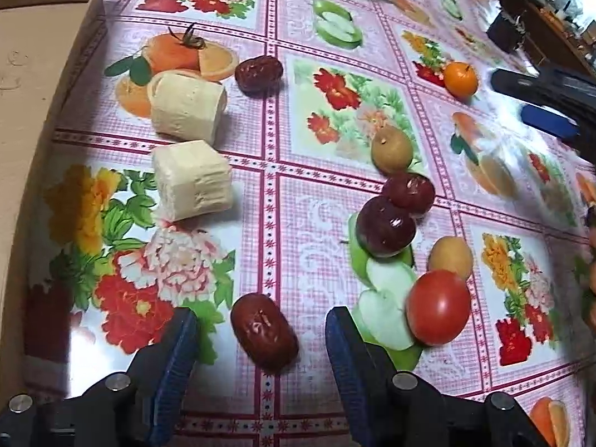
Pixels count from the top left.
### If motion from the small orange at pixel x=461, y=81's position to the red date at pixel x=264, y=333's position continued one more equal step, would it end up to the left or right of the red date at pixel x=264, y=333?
Left.

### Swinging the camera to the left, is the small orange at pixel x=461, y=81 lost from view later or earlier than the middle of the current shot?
Earlier.

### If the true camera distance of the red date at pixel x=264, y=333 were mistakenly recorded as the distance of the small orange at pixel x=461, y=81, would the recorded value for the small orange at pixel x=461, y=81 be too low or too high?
Too low.

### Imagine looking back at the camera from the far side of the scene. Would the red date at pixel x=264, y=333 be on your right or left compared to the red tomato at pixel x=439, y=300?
Right.

